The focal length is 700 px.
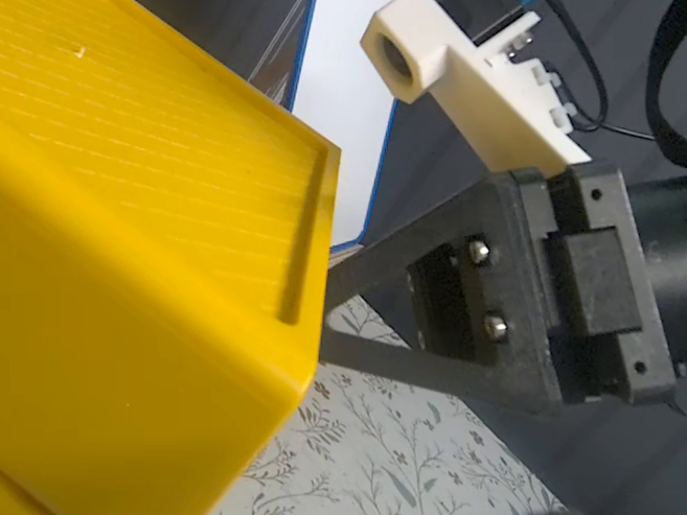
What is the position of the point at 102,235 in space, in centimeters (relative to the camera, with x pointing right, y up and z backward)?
(-5.3, 0.4, -14.9)

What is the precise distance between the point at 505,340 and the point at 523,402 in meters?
0.02

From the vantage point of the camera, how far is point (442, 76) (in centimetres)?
26.5

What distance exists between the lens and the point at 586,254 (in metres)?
0.22

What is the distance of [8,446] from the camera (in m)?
0.17

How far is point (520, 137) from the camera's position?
0.27 m

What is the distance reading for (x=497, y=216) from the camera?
0.22 m

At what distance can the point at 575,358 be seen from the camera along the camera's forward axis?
0.23m

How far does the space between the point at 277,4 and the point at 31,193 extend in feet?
2.52

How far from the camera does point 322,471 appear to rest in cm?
54.4

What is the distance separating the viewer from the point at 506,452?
0.78 metres

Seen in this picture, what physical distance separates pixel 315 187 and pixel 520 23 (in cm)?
9.0

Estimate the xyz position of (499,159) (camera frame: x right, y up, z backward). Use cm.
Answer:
(5.3, 3.5, -27.5)

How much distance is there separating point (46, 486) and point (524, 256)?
0.14 m

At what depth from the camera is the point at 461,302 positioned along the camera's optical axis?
23.5 centimetres

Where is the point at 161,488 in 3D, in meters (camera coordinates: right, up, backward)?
(-0.045, -0.051, -0.172)
